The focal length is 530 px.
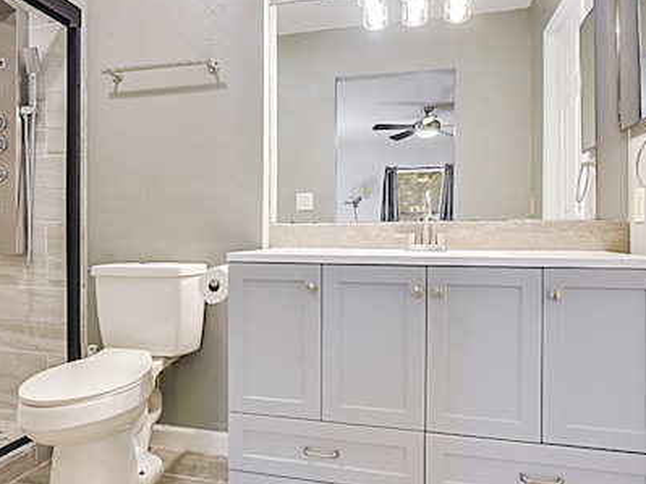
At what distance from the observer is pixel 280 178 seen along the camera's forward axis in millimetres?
2266

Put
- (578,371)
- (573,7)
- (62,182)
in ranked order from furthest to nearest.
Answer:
1. (62,182)
2. (573,7)
3. (578,371)

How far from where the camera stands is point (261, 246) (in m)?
2.21

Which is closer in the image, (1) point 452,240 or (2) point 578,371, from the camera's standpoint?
(2) point 578,371

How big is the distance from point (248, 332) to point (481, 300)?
736mm

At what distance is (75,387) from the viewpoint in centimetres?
161

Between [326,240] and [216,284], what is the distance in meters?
0.55

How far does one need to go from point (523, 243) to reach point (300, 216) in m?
0.89

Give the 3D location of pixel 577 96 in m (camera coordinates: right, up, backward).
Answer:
(0.95, 0.55, -2.02)

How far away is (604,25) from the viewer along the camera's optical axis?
6.49ft

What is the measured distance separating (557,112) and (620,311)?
0.89 meters

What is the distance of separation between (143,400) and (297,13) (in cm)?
165

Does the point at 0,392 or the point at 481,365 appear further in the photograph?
the point at 0,392

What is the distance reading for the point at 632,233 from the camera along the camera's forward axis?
1938 mm

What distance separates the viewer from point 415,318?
1.61m

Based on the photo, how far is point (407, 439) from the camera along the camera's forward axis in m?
1.62

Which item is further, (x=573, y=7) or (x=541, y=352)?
(x=573, y=7)

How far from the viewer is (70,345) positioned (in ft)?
7.70

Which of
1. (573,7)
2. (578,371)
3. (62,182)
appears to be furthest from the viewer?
(62,182)

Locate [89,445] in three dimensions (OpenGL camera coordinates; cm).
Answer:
(-74, -65, -167)

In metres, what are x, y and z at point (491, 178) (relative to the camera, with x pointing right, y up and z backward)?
(0.65, 0.25, -2.09)

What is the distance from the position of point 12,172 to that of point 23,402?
4.23 ft

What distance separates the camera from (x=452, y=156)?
2122 mm
